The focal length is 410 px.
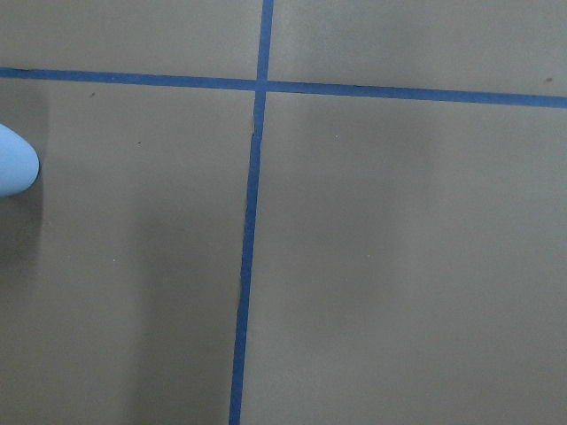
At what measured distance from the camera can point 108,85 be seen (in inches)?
15.28

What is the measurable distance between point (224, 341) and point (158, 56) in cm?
27.4

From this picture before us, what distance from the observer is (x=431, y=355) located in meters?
0.365

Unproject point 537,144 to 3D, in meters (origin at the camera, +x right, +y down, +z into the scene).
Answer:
(0.229, -0.060, 0.370)

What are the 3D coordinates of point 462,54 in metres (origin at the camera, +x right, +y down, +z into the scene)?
(0.163, -0.144, 0.376)

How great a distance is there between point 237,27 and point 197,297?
25.6cm

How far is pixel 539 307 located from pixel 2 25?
569 mm

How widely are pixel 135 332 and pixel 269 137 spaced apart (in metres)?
0.218

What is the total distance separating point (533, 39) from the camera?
37.4 cm

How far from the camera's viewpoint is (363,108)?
14.86 inches

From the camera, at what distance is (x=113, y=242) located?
0.381 metres

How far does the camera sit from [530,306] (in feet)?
1.192

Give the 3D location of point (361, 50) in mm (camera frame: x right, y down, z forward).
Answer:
(72, -149, 380)

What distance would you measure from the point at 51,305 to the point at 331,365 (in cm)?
26.4

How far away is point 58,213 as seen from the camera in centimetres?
38.5

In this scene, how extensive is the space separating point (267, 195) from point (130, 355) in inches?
7.63

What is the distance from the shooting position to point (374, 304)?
36.9 cm

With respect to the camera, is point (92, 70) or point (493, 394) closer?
point (493, 394)

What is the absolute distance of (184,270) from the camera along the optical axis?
1.238 feet

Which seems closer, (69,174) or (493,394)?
(493,394)
